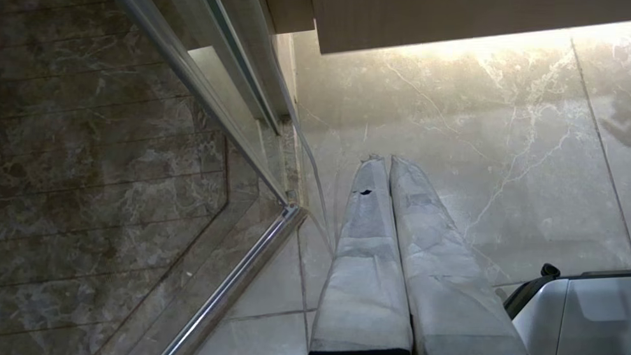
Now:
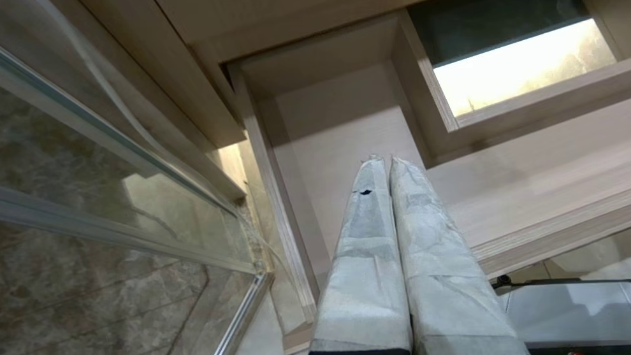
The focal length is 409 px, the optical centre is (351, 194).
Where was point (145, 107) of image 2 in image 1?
out of view
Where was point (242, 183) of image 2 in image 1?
[293, 99]
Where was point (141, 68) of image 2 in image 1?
out of view
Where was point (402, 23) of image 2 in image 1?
out of view
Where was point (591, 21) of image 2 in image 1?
out of view
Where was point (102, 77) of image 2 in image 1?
out of view
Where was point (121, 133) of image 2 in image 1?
out of view
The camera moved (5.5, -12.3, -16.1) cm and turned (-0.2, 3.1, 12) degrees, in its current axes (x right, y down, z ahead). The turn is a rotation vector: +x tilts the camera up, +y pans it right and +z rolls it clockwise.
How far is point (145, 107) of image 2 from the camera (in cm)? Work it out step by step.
Match in image 1: out of view, so can't triangulate
Depth by eye ≈ 45.8 cm
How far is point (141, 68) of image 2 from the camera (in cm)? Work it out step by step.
Match in image 1: out of view, so can't triangulate
Depth by eye ≈ 46.5 cm
